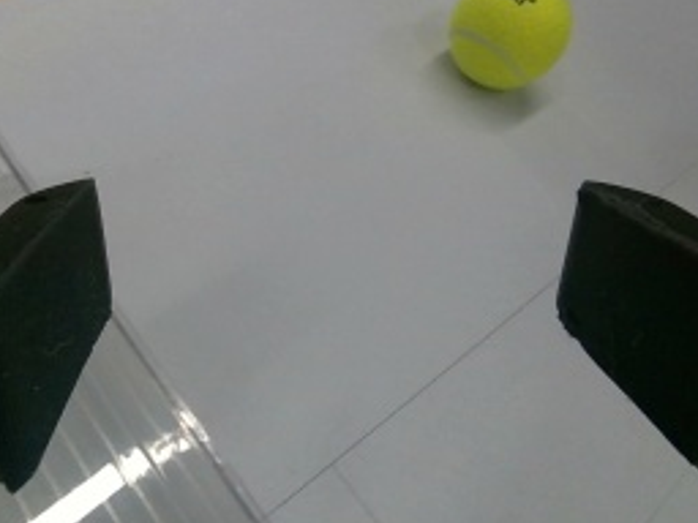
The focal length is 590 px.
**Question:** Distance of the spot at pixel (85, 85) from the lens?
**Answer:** 28.5 centimeters

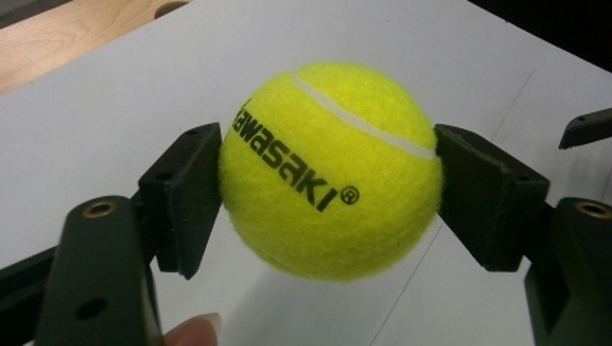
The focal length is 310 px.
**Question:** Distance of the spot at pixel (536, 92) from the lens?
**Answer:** 30.7 centimeters

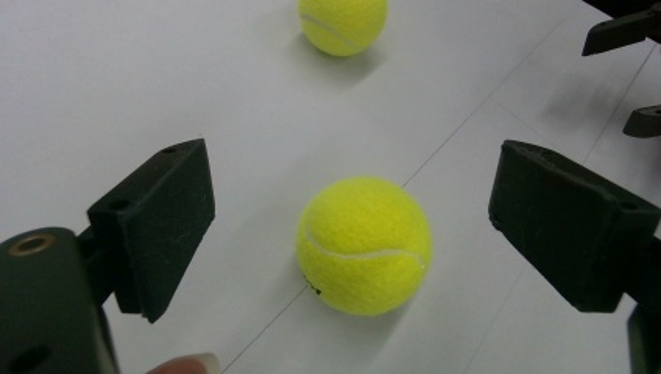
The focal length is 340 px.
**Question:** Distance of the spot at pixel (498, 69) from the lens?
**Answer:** 31.3 centimeters

